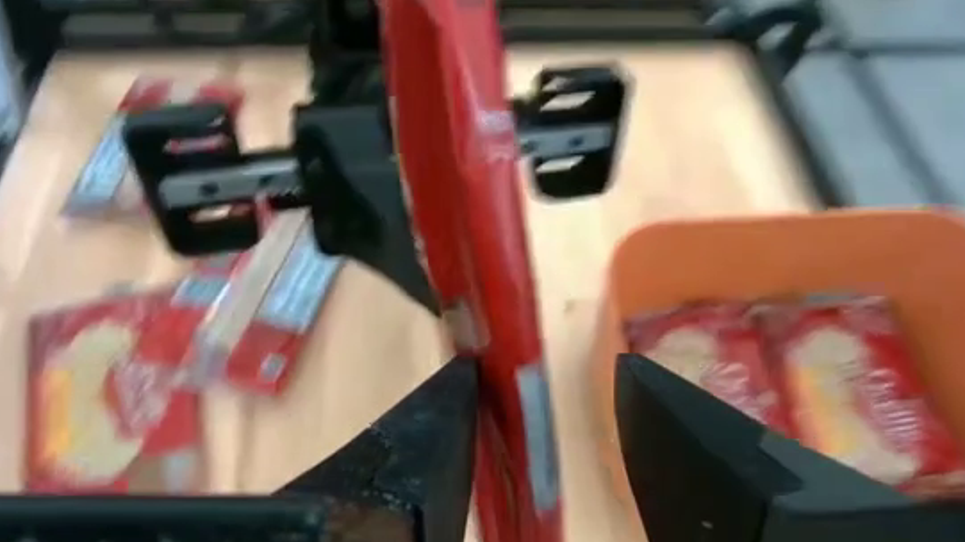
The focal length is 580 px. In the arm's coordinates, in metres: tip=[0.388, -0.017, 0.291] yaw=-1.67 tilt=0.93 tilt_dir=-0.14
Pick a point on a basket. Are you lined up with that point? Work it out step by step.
Basket: pixel (910, 255)
Where the gripper would land if lowered vertically: (542, 375)
Gap right in the image ≈ 0.283 m
Gap up in the image ≈ 0.175 m
Image right, in the arm's axes = (cos(yaw), sin(yaw)) = (cos(-1.67), sin(-1.67)) = (-0.099, -0.995)
Image up, in the arm's axes = (-sin(yaw), cos(yaw)) = (0.995, -0.099)
Move = gap right * image right + gap up * image up = 0.283 * (-0.099, -0.995) + 0.175 * (0.995, -0.099) = (0.146, -0.299) m
Target = tip + move = (0.388, -0.017) + (0.146, -0.299) = (0.534, -0.316) m
Distance to move = sqrt(0.146^2 + (-0.299)^2) = 0.333 m
Lined up (within 0.02 m)? 0.333 >= 0.02, so no
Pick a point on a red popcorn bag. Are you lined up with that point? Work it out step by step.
Red popcorn bag: pixel (867, 423)
Where the gripper would land if lowered vertically: (542, 375)
Gap right in the image ≈ 0.252 m
Gap up in the image ≈ 0.077 m (measured parallel to the ground, though from here the point appears below the landing spot)
Image right, in the arm's axes = (cos(yaw), sin(yaw)) = (cos(-1.67), sin(-1.67)) = (-0.099, -0.995)
Image up, in the arm's axes = (-sin(yaw), cos(yaw)) = (0.995, -0.099)
Move = gap right * image right + gap up * image up = 0.252 * (-0.099, -0.995) + 0.077 * (0.995, -0.099) = (0.052, -0.258) m
Target = tip + move = (0.388, -0.017) + (0.052, -0.258) = (0.440, -0.275) m
Distance to move = sqrt(0.052^2 + (-0.258)^2) = 0.263 m
Lined up (within 0.02 m)? 0.263 >= 0.02, so no
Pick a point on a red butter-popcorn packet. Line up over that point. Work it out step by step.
Red butter-popcorn packet: pixel (111, 409)
Where the gripper would land if lowered vertically: (542, 375)
Gap right in the image ≈ -0.246 m
Gap up in the image ≈ 0.085 m (measured parallel to the ground, though from here the point appears below the landing spot)
Image right, in the arm's axes = (cos(yaw), sin(yaw)) = (cos(-1.67), sin(-1.67)) = (-0.099, -0.995)
Image up, in the arm's axes = (-sin(yaw), cos(yaw)) = (0.995, -0.099)
Move = gap right * image right + gap up * image up = -0.246 * (-0.099, -0.995) + 0.085 * (0.995, -0.099) = (0.109, 0.236) m
Target = tip + move = (0.388, -0.017) + (0.109, 0.236) = (0.497, 0.219) m
Distance to move = sqrt(0.109^2 + 0.236^2) = 0.260 m
Lined up before moving (within 0.02 m)? 0.260 >= 0.02, so no
